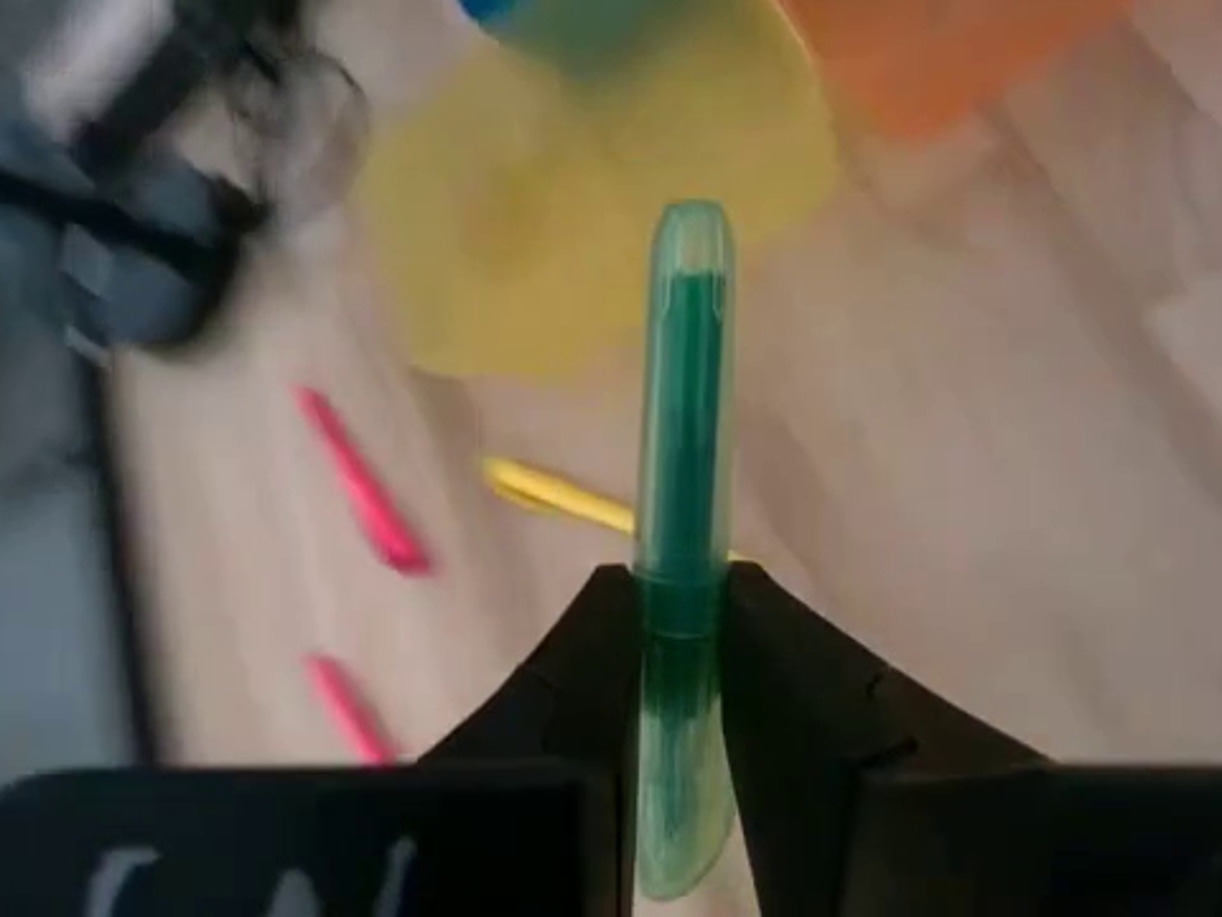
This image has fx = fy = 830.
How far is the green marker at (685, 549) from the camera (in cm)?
10.0
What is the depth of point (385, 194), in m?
0.371
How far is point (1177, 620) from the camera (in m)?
0.249
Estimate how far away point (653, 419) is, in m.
0.099
